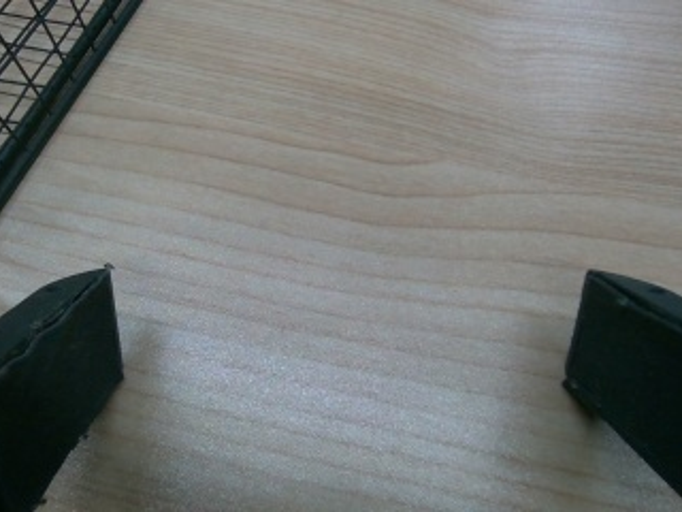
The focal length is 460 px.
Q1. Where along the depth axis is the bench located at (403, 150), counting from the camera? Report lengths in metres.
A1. The depth is 0.123 m.

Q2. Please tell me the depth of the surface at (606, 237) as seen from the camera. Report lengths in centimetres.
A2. Maybe 11.5 cm.

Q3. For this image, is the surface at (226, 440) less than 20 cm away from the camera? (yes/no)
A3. yes

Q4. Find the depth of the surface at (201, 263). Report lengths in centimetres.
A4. 10.4 cm from the camera.

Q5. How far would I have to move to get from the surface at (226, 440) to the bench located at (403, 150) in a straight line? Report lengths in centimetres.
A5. That's roughly 8.2 cm.

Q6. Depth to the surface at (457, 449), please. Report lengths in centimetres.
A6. 9.1 cm from the camera.

